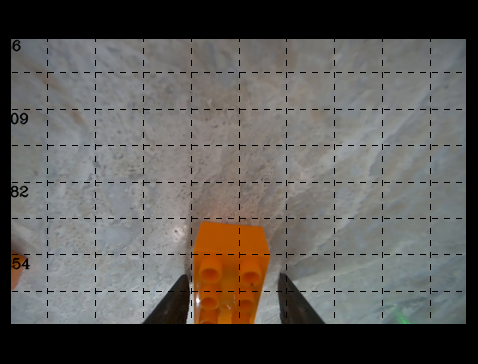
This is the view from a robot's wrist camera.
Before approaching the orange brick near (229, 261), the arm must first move 0.1 centimetres left and 3.1 centimetres up.
